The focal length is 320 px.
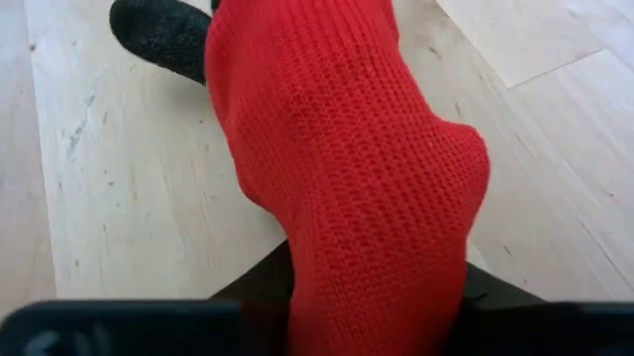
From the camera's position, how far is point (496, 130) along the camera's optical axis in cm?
12.4

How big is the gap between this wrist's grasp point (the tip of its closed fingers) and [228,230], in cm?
4.5

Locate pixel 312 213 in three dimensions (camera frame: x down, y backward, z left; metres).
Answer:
(0.007, -0.065, 0.001)

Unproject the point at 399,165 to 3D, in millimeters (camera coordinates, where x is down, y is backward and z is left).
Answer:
(-3, -62, -16)

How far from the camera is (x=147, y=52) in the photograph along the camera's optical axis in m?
0.12

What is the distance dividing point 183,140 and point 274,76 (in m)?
0.08

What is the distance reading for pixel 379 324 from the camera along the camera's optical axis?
6.1cm

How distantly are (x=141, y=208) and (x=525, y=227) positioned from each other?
143 millimetres

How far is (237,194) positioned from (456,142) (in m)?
0.08

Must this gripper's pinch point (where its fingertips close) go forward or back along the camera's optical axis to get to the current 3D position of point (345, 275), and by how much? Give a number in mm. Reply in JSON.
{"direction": "back", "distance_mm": 48}

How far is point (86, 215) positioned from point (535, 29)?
8.09 inches

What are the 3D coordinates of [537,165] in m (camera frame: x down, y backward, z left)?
(-0.005, -0.117, -0.081)

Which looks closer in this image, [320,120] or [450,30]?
[320,120]

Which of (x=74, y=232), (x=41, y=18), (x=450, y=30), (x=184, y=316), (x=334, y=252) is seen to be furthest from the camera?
(x=41, y=18)

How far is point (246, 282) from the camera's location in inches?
2.53

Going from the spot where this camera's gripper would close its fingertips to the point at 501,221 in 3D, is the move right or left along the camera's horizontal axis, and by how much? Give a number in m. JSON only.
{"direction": "right", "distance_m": 0.054}

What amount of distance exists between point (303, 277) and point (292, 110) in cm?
3.4

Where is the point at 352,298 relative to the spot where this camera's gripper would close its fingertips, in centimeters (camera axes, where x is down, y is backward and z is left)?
(0.4, 4.9, 0.4)

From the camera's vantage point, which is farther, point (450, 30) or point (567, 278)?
point (450, 30)

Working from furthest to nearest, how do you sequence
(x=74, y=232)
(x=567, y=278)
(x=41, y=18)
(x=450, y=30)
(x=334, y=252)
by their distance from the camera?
(x=41, y=18) → (x=450, y=30) → (x=74, y=232) → (x=567, y=278) → (x=334, y=252)

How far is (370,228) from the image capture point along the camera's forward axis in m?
0.06

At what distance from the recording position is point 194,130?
0.445 ft

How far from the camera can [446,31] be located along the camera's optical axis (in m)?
0.14

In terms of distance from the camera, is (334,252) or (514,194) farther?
(514,194)

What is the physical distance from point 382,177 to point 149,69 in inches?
5.46

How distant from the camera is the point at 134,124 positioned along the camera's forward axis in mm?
139

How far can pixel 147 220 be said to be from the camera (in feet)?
0.40
